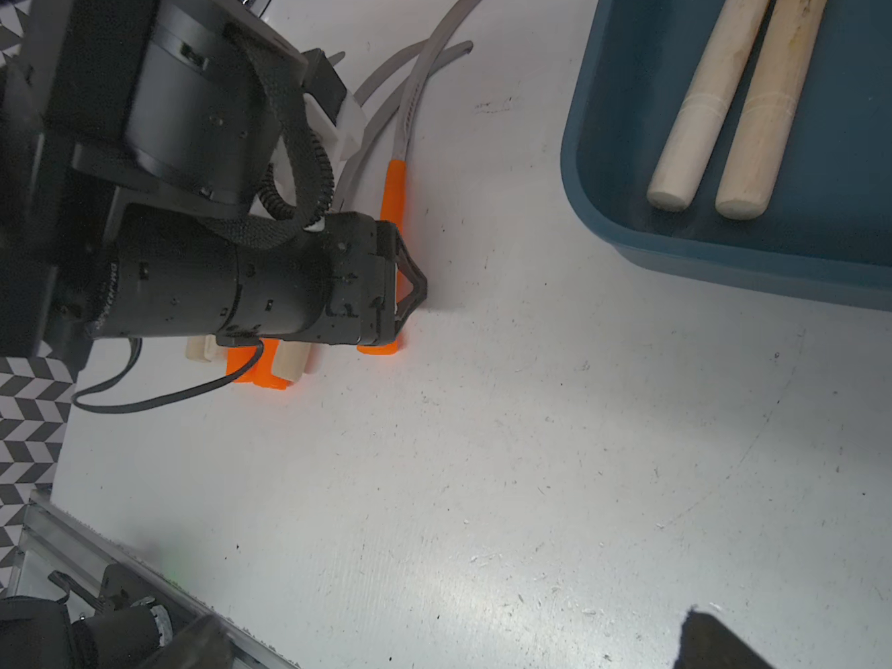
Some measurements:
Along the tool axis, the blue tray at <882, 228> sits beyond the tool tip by 16cm.
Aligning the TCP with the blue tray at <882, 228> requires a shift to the right.
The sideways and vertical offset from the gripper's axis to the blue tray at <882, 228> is 21cm right and 5cm up.
